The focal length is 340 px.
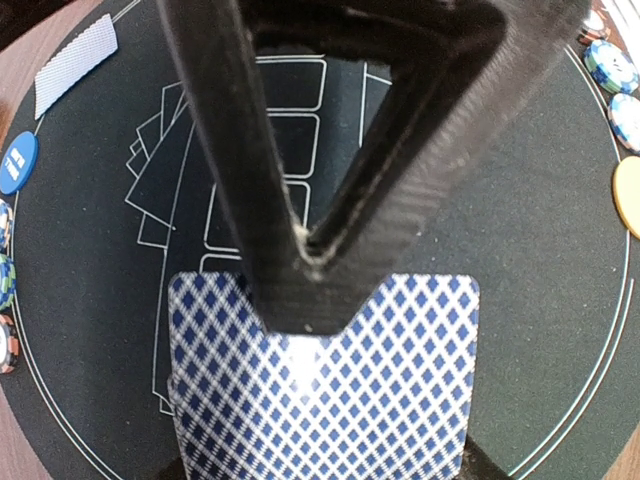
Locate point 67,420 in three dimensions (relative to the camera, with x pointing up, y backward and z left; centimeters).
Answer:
(-9.8, -13.6, 15.0)

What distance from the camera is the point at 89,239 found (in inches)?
5.98

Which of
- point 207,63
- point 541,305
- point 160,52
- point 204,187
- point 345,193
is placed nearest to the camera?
point 207,63

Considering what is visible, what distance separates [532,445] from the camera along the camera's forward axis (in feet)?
0.383

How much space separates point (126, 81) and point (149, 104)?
0.035 m

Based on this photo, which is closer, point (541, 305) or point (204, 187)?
point (541, 305)

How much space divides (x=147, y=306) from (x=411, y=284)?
0.131 meters

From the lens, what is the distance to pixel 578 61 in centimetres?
14.6

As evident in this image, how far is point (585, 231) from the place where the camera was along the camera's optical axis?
131 mm

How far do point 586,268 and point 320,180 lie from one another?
0.133 meters

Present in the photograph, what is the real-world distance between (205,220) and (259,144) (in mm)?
114

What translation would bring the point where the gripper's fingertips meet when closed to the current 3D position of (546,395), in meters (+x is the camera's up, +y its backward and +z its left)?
(-0.012, -0.027, -0.097)

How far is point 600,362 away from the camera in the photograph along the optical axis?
119 mm

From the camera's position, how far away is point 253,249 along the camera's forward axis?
0.051 m

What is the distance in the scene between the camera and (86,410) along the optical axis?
136mm

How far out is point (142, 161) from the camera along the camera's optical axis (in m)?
0.156

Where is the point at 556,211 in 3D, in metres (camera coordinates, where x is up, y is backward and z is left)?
(0.018, -0.134, -0.108)

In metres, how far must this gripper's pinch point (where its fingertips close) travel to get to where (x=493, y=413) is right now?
0.078

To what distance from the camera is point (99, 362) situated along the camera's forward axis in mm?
140

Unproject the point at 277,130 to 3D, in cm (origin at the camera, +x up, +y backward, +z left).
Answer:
(5.7, -15.2, 2.4)

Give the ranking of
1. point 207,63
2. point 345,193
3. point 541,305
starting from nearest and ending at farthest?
point 207,63 → point 345,193 → point 541,305

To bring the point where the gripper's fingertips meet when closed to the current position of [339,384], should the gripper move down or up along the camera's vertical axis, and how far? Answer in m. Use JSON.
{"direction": "up", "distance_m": 0.028}

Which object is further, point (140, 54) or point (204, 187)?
point (140, 54)

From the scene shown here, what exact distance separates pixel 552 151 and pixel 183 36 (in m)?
0.169

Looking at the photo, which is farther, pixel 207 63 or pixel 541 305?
pixel 541 305

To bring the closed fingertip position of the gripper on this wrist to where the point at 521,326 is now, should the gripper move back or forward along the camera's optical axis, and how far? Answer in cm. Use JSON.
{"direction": "forward", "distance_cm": 3.4}

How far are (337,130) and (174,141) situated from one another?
8.5 centimetres
